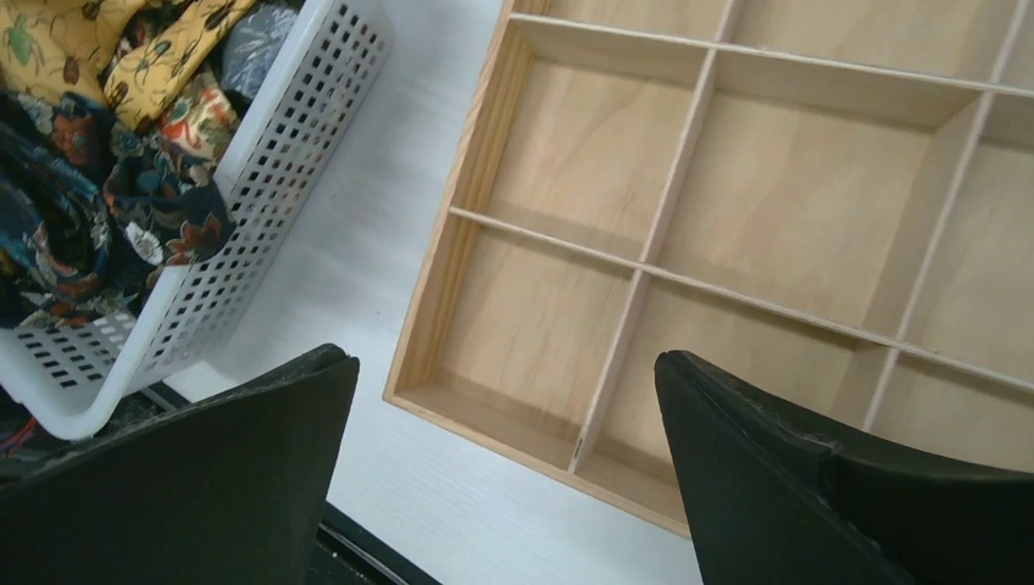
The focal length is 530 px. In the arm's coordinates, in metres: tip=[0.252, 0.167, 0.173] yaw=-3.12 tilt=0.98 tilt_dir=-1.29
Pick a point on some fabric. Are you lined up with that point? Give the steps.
Fabric: at (112, 206)
Where the gripper would land, going straight down: (607, 337)
Gap right in the image: about -0.226 m
Gap up in the image: about 0.064 m
Image right, in the arm's axes = (cos(yaw), sin(yaw)) = (cos(-3.12), sin(-3.12)) = (-1.000, -0.022)
Image up, in the arm's axes = (-sin(yaw), cos(yaw)) = (0.022, -1.000)
Move = gap right * image right + gap up * image up = -0.226 * (-1.000, -0.022) + 0.064 * (0.022, -1.000) = (0.227, -0.059) m
Target = tip + move = (0.252, 0.167) + (0.227, -0.059) = (0.479, 0.108) m
Length of the move = sqrt(0.227^2 + (-0.059)^2) = 0.235 m
Lined up (within 0.02 m)? 0.235 >= 0.02, so no
